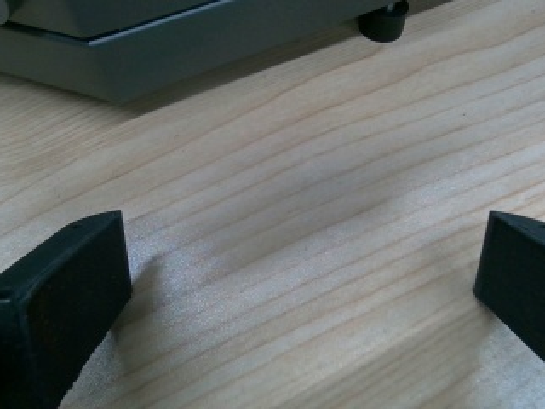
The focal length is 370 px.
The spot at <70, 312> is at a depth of three inches.
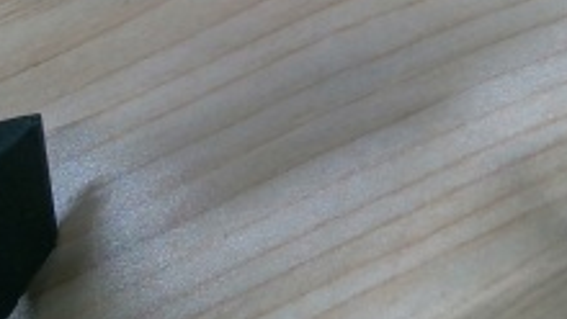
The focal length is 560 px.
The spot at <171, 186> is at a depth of five inches.
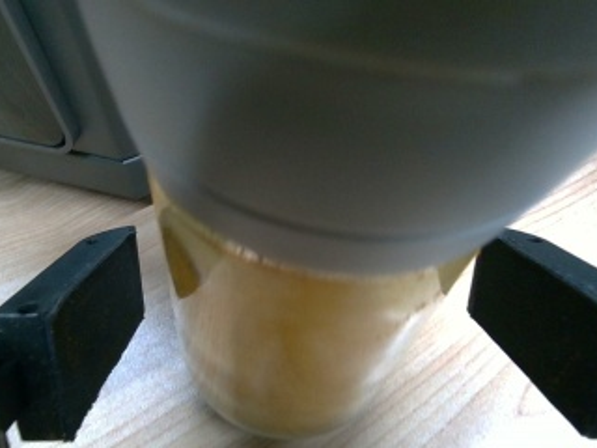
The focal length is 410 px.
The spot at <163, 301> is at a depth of six inches.
